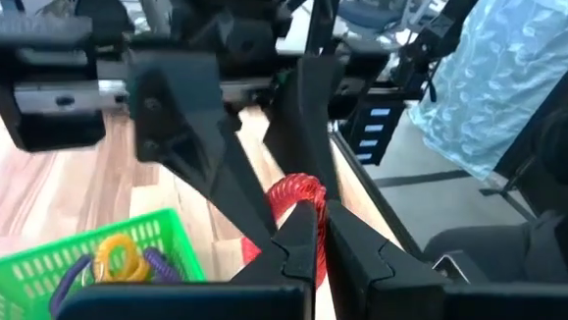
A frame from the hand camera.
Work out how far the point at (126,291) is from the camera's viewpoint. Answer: Approximately 0.035 m.
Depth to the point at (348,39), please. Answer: Approximately 0.174 m.
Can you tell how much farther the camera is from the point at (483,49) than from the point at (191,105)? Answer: Approximately 1.698 m.
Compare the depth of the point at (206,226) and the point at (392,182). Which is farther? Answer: The point at (392,182).
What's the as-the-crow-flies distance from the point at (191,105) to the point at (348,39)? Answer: Approximately 0.098 m.
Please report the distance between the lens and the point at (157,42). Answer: Approximately 0.129 m.
